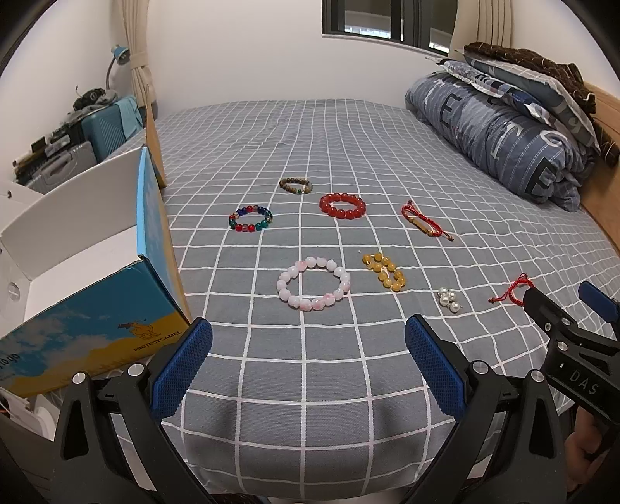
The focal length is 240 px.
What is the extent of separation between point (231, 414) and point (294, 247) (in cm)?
19.9

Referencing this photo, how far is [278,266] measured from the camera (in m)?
0.265

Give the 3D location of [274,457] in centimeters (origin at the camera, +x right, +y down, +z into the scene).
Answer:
(-2.4, 14.4, 12.3)

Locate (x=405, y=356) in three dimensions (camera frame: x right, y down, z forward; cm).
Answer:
(8.4, 8.8, 18.1)

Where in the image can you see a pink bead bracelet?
(313, 287)

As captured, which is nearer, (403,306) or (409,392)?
(409,392)

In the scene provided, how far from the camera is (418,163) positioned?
574 mm

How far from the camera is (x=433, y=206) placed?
37.7cm

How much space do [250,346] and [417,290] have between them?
18.2cm

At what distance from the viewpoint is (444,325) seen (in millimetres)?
206

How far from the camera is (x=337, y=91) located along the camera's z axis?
100.7cm

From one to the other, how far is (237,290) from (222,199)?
0.205 m

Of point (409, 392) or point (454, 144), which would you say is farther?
point (454, 144)

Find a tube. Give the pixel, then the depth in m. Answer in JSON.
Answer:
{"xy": [423, 221], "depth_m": 0.339}

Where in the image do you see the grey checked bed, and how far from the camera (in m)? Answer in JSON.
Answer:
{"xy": [310, 388], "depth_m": 0.162}

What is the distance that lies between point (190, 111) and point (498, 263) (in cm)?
139.5

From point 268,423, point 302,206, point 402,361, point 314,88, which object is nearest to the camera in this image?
point 268,423

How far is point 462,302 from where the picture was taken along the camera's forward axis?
229 mm

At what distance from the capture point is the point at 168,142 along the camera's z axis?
745 millimetres

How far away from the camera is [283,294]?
0.229m
